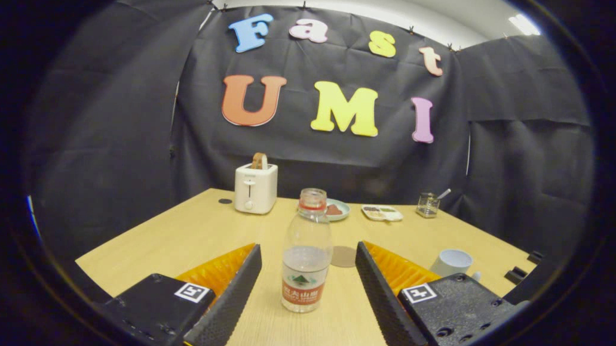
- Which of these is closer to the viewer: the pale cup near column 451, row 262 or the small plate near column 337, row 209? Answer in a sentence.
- The nearer one is the pale cup.
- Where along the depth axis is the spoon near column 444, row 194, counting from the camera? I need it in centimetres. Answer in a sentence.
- It's about 70.4cm away.
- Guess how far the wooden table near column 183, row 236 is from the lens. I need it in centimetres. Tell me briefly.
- Around 40.1cm.
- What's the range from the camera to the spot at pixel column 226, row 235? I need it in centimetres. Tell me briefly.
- 45.3cm from the camera.
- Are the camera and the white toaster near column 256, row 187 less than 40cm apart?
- no
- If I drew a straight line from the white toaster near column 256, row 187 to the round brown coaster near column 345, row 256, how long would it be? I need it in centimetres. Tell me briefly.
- Best guess: 37.4cm.
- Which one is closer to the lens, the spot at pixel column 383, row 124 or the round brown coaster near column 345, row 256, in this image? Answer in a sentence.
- The round brown coaster near column 345, row 256 is the nearer one.
